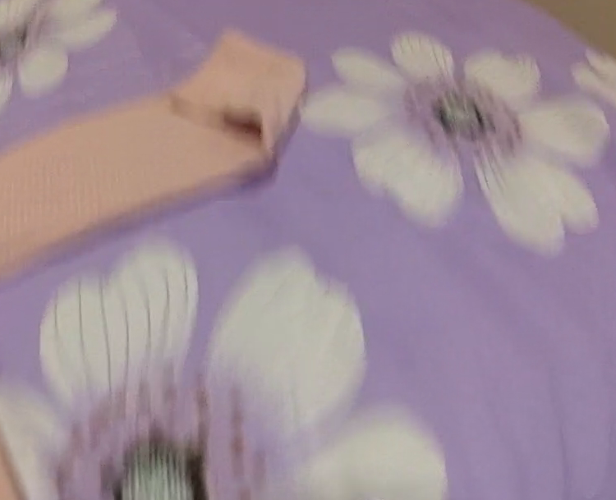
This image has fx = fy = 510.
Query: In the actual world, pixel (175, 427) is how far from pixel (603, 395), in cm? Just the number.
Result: 20.0
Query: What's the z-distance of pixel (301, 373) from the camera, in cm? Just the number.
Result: 21.4
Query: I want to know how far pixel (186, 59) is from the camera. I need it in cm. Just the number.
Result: 40.6
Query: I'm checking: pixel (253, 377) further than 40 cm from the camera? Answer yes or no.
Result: no
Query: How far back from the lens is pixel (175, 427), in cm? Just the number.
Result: 19.6
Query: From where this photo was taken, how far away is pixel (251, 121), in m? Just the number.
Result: 0.331
